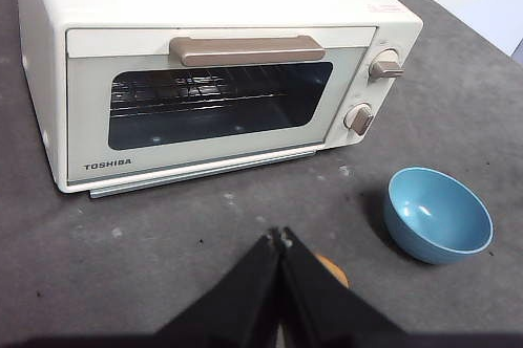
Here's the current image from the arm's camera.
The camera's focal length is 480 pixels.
> how do i move the hand so it points straight at the oven, left/right and up/down
Answer in a sentence.
Before approaching the oven, the arm must first move 5.8 cm left and 1.6 cm up.
> How far forward until the jaws are level with the oven? Answer in a sentence.
Looking down the gripper's axis, the fingertips are behind the oven by 28.0 cm.
